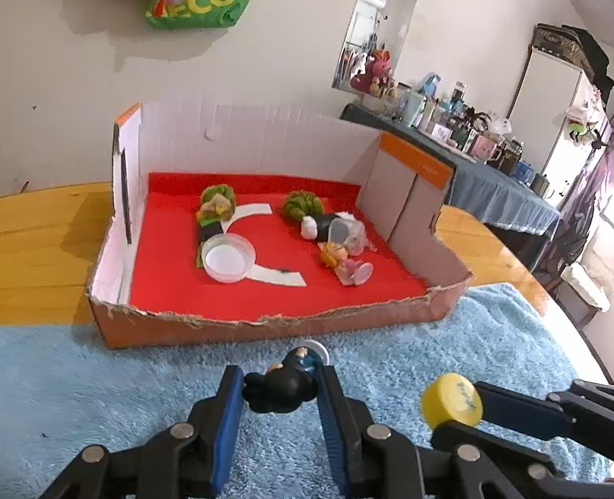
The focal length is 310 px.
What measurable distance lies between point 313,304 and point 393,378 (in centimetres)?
8.3

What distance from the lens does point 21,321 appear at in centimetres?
14.6

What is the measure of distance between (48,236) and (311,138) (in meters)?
0.30

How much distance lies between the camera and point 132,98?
93.4cm

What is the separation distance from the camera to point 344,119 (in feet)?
4.20

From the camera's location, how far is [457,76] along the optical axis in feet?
4.34

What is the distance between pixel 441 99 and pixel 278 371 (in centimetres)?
164.5

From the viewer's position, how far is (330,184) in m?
0.38

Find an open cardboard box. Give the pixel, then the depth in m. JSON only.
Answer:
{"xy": [260, 326], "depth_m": 0.159}

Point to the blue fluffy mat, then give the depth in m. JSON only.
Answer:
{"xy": [32, 401], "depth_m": 0.105}

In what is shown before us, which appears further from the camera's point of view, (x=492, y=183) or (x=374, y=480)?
(x=492, y=183)

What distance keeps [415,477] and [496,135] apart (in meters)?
1.80

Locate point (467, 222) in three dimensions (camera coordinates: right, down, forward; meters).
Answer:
(0.311, -0.063, 0.535)

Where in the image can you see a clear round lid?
[229, 264]

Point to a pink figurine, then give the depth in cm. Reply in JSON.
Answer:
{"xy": [349, 264], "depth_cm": 26.6}

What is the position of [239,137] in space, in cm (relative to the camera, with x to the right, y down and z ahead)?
(-7.0, -12.4, 31.1)

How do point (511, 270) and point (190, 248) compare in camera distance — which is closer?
point (190, 248)

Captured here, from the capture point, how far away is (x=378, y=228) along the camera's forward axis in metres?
0.36

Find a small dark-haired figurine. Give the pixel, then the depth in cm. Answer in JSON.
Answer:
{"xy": [284, 386], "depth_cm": 10.5}

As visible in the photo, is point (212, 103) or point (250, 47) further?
point (250, 47)

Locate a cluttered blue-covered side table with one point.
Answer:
(478,163)

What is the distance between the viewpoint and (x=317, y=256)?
28.8 cm

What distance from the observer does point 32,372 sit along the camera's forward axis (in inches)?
4.67
